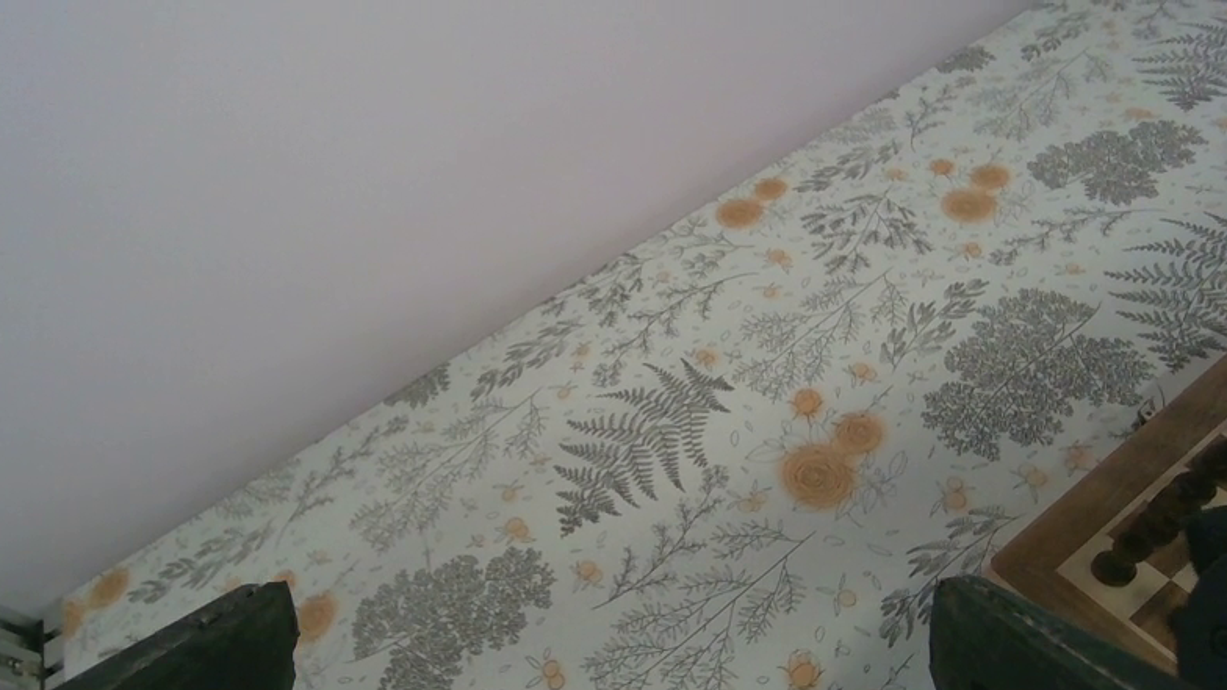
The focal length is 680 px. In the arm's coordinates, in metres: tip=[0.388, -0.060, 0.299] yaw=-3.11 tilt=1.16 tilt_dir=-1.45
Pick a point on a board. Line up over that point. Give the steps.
Board: at (1043, 562)
Where the gripper would land: below the image
Error right in the image ≈ 0.166 m
Error up in the image ≈ 0.113 m
Image right, in the arm's axes = (cos(yaw), sin(yaw)) = (cos(-3.11), sin(-3.11)) = (-1.000, -0.032)
Image up, in the arm's axes = (-sin(yaw), cos(yaw)) = (0.032, -1.000)
Move = error right × image right + error up × image up = 0.166 × (-1.000, -0.032) + 0.113 × (0.032, -1.000) = (-0.162, -0.118) m
New position = tip + move = (0.388, -0.060) + (-0.162, -0.118) = (0.226, -0.178) m
Distance to move = √((-0.162)² + (-0.118)²) = 0.200 m
Lined up already (within 0.02 m)? 0.200 ≥ 0.02, so no
